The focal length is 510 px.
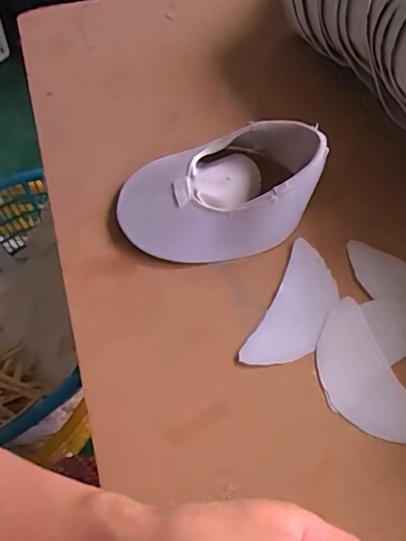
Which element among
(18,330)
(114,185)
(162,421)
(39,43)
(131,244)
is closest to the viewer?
(162,421)

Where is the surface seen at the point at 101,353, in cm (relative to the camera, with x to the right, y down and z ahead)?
(-7.1, 5.8, 37.1)

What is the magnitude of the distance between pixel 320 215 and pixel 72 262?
0.684 ft

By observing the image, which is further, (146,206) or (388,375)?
(146,206)

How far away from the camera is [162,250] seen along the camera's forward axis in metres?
0.40

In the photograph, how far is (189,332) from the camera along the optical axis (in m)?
0.37

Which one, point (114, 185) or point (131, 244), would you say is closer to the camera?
point (131, 244)

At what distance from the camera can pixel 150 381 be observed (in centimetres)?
35.8

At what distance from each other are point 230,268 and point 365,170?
7.80 inches

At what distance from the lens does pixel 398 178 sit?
478 millimetres

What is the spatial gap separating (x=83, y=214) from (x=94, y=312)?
9.5cm

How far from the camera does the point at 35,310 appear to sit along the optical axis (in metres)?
1.02

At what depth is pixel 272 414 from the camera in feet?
1.13

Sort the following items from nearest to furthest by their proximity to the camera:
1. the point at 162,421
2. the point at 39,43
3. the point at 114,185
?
the point at 162,421 → the point at 114,185 → the point at 39,43

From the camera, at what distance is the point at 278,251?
407 millimetres

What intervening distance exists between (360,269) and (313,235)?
0.05 m

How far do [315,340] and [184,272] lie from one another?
0.11 m

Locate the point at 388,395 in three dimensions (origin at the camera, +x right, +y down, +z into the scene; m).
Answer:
(0.126, 0.084, 0.346)

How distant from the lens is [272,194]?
1.255ft

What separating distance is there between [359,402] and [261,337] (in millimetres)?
79

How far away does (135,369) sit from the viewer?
0.36 meters

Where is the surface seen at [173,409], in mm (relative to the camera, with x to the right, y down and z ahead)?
(-19, 91, 346)

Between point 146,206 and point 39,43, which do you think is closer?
point 146,206
